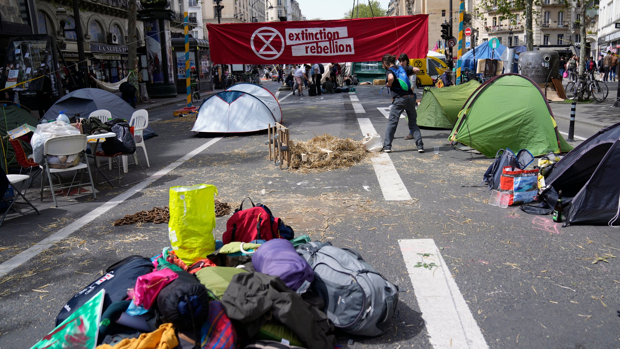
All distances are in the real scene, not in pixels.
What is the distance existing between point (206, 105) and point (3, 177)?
7.35m

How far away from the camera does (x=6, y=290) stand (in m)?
4.03

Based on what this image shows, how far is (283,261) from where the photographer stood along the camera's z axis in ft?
10.4

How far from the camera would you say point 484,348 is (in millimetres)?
2938

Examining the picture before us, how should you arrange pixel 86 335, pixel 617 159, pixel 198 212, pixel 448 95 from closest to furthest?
1. pixel 86 335
2. pixel 198 212
3. pixel 617 159
4. pixel 448 95

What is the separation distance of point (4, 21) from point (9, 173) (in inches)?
435

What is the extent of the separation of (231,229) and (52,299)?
5.24 feet

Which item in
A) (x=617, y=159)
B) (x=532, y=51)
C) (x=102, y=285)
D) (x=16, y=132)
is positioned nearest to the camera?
(x=102, y=285)

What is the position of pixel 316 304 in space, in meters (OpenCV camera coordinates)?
(0.05, 0.89, 3.09)

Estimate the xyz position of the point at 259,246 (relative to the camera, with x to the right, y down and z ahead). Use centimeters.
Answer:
(-41, 58, 363)

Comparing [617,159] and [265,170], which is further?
[265,170]

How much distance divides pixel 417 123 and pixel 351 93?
15736 mm

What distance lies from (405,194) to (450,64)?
64.0 ft

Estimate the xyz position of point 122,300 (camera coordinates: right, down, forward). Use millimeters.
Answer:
(-1270, 853, 3055)

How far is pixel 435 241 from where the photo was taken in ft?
15.5

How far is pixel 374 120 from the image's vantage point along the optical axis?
14.5 metres

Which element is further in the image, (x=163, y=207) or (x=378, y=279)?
(x=163, y=207)

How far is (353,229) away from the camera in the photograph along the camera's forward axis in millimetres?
5117

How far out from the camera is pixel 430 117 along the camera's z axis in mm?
11828

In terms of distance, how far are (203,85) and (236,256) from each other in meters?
31.3

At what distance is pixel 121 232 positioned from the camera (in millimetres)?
5367

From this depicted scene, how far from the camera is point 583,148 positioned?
556cm

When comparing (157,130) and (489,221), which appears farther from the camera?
(157,130)
